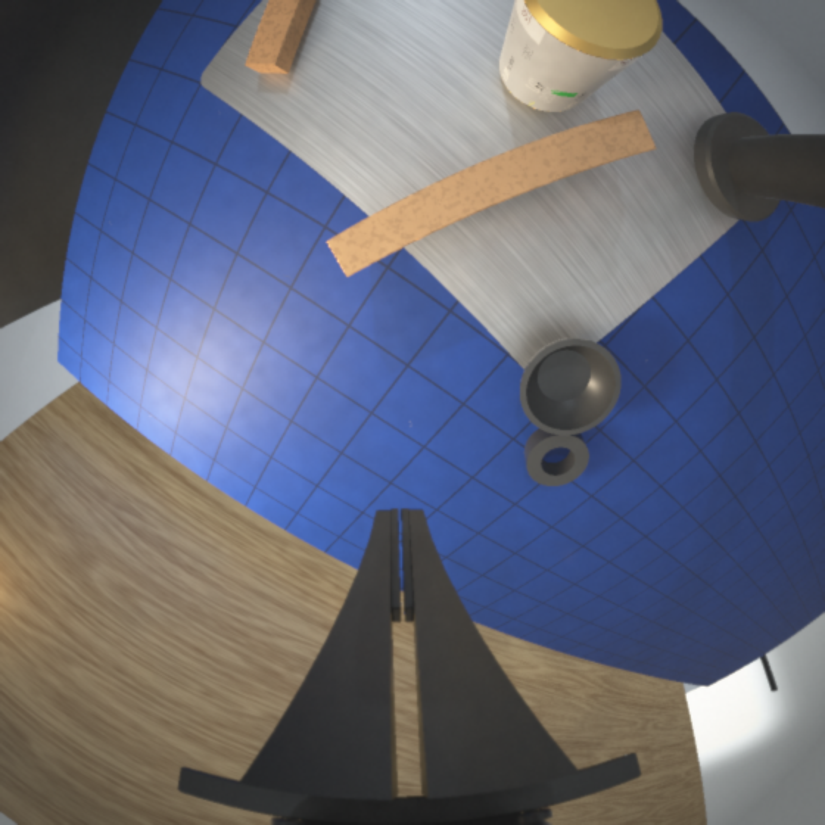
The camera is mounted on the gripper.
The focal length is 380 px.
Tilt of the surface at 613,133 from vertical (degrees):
90°
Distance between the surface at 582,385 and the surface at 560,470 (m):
0.087 m
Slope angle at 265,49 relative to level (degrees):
0°
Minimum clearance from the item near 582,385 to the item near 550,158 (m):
0.105 m
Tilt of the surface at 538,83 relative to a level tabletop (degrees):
90°
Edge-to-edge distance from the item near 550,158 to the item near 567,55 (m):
0.021 m
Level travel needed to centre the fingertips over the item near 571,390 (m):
0.112 m
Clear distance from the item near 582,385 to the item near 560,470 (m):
0.013 m
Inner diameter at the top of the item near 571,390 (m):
0.072 m
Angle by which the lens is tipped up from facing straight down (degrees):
31°
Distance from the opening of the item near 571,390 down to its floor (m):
0.024 m
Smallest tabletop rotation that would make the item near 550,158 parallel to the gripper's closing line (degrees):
28°
